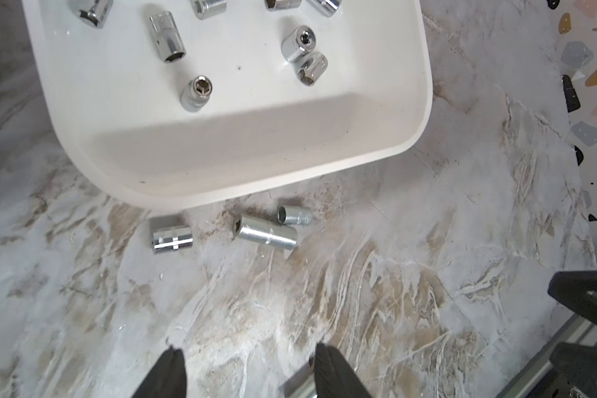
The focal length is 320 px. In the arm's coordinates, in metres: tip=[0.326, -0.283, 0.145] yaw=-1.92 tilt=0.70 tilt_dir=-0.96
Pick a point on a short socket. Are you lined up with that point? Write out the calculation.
Short socket: pixel (300, 41)
Where the gripper would land if lowered straight down: (168, 282)
Error right in the picture ~ 0.087 m
Error up in the picture ~ 0.162 m
Picture right, in the arm's axes = (cos(yaw), sin(yaw)) = (cos(-1.92), sin(-1.92)) = (-0.342, -0.940)
Picture up, in the arm's axes = (-sin(yaw), cos(yaw)) = (0.940, -0.342)
Move = error right * picture right + error up * picture up = 0.087 * (-0.342, -0.940) + 0.162 * (0.940, -0.342) = (0.123, -0.137) m
Target = tip + move = (0.326, -0.283) + (0.123, -0.137) = (0.449, -0.420) m
Length of the move = sqrt(0.123**2 + (-0.137)**2) = 0.184 m
Lined up (within 0.02 m)? 0.184 >= 0.02, so no
